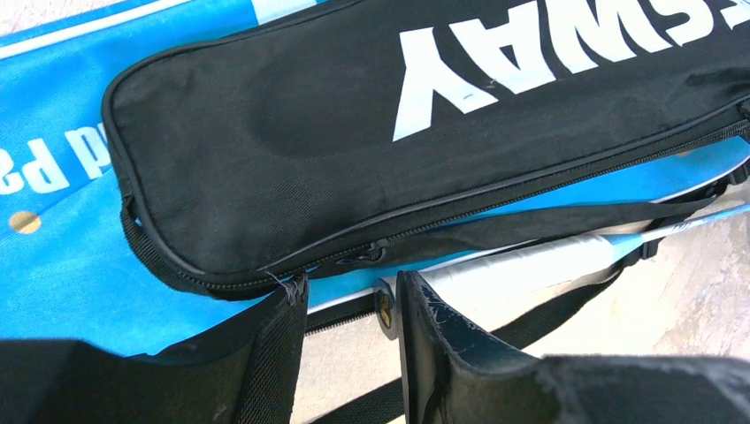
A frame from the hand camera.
1. Figure out whether the black cover at pixel (x=303, y=149) lies left or right of the hand.
With the gripper as reference, the black cover at pixel (x=303, y=149) sits to the left.
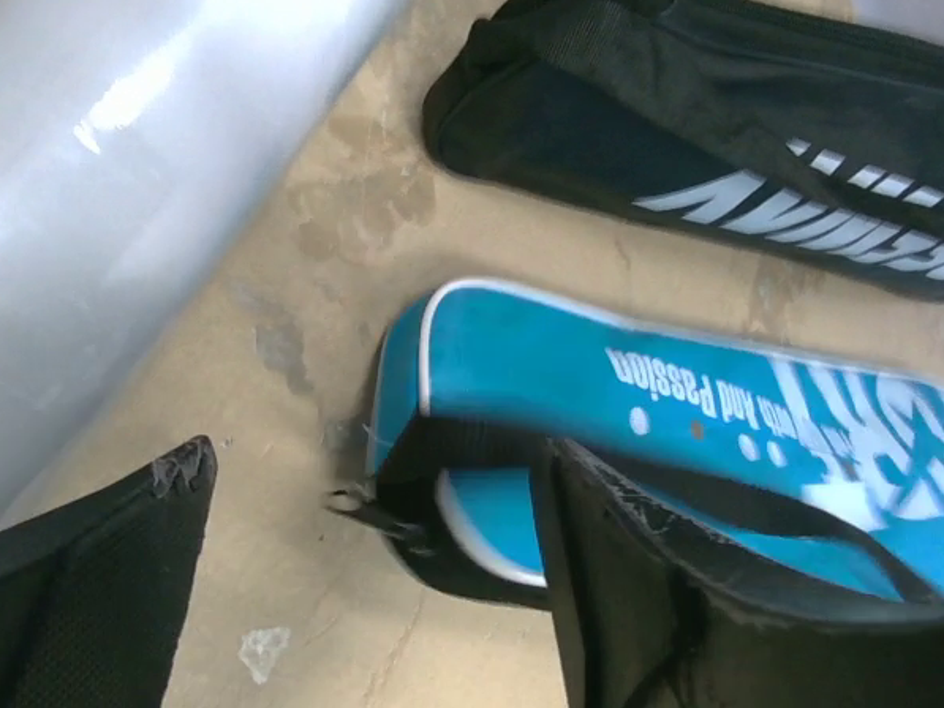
2. Figure out whether the blue cover at pixel (x=838, y=433) lies left or right of the hand.
With the gripper as reference, the blue cover at pixel (x=838, y=433) sits to the right.
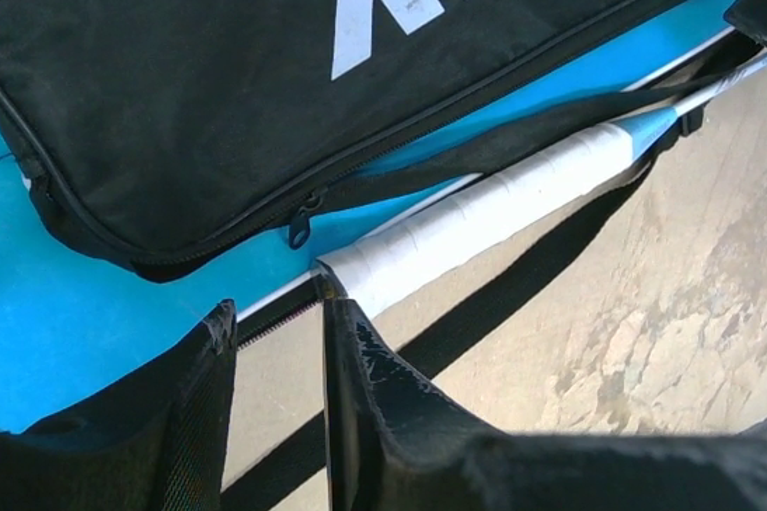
3. Figure out whether the black cover at pixel (x=260, y=23) lies left or right of the hand.
With the gripper as reference, the black cover at pixel (x=260, y=23) sits to the left.
